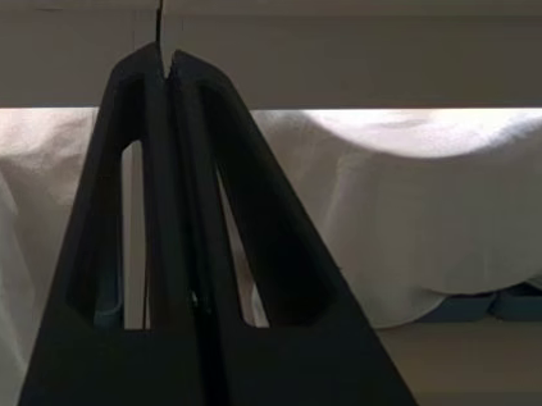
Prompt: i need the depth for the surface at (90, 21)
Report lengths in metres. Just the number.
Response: 0.535

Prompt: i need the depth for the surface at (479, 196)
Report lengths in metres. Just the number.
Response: 0.883

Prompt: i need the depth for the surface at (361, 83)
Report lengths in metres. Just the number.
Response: 0.610

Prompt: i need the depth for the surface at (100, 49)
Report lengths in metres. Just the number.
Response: 0.552

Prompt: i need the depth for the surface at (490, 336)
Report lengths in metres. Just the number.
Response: 1.006

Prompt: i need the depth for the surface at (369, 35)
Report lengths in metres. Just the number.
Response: 0.579

